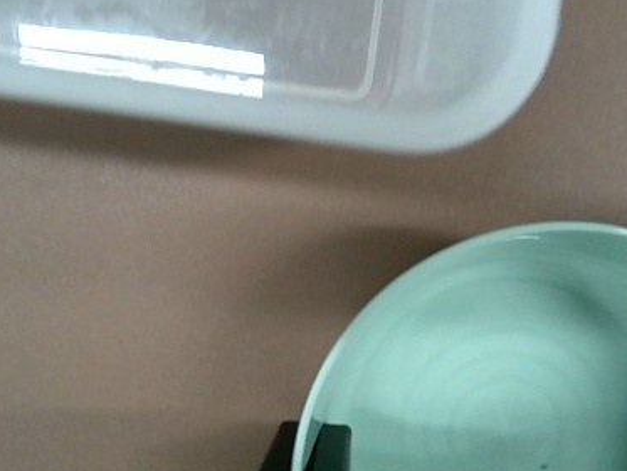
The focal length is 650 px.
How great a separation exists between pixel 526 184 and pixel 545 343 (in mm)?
43

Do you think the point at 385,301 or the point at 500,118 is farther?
the point at 385,301

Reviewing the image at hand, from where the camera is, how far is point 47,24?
17.0cm

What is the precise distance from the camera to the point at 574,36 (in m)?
0.165

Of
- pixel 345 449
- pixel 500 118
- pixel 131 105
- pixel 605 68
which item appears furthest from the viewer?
pixel 605 68

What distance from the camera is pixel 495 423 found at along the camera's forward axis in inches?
6.95

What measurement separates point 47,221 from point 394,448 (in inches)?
4.35

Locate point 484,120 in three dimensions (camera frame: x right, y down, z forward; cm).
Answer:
(2.0, -1.3, 7.3)

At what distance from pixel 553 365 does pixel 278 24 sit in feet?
0.382

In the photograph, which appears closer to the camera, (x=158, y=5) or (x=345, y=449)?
(x=345, y=449)

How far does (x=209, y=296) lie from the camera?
174 mm

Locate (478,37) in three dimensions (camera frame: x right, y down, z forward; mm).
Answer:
(43, -51, 166)

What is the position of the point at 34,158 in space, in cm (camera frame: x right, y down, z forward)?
(-7.2, -2.0, 17.2)

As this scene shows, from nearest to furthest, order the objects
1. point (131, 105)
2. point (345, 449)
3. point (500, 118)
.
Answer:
point (500, 118) < point (131, 105) < point (345, 449)

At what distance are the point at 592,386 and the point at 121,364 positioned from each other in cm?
12.8

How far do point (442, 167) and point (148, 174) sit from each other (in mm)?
77

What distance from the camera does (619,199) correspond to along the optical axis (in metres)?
0.169

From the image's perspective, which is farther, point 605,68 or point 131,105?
point 605,68

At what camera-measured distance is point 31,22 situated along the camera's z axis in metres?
0.171

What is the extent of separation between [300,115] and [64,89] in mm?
68

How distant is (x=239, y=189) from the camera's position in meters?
0.172

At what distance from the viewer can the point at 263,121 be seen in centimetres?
7.8

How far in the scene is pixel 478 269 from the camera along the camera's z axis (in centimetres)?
16.6
